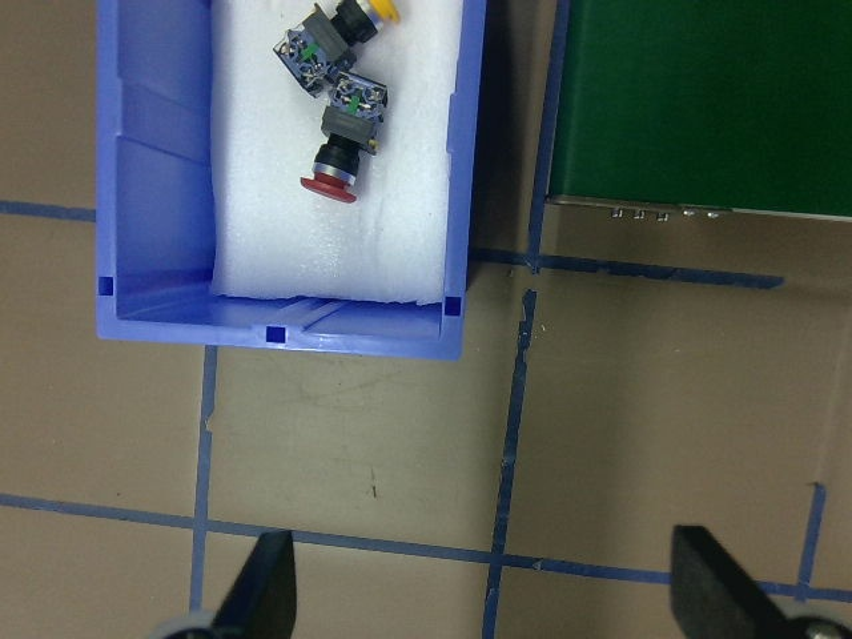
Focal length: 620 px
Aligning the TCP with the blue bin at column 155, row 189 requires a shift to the left.
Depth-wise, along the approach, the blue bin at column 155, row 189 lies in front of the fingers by 8.6 inches.
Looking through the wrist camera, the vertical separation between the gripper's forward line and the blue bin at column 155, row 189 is 4.4 inches up.
